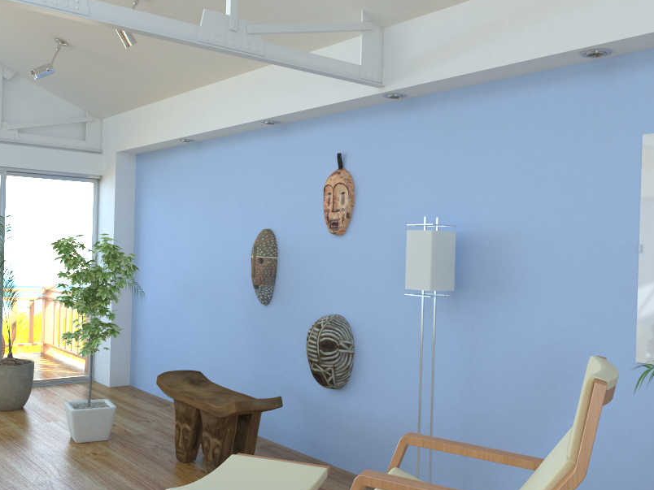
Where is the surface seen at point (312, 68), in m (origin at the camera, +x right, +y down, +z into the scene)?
(-0.07, -0.88, 3.63)

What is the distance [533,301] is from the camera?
338cm

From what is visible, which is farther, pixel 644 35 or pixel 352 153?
pixel 352 153

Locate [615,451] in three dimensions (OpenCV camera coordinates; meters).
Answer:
(1.21, 0.87, 3.04)

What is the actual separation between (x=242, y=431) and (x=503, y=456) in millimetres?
1917

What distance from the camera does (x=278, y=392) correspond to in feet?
16.2

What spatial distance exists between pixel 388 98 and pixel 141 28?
153cm

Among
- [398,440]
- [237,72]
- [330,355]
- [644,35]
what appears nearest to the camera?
[644,35]

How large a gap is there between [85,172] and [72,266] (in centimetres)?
247

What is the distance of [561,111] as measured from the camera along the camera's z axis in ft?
10.8

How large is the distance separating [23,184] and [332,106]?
3625 millimetres

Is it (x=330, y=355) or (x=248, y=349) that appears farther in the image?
(x=248, y=349)

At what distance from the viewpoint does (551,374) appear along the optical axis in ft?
10.8

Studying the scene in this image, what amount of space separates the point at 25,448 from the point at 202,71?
283 cm

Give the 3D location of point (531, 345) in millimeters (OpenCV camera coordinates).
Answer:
(955, 471, 3375)

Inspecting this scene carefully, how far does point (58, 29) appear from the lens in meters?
5.31

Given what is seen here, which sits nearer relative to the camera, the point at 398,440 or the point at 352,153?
the point at 398,440

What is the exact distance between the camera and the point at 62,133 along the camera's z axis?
680 cm

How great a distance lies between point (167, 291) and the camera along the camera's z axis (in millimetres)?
6275

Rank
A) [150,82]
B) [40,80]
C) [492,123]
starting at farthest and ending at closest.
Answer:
[40,80], [150,82], [492,123]

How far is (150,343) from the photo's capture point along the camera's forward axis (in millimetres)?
6512

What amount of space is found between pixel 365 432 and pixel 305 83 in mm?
2150

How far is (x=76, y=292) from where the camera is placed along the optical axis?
472 centimetres
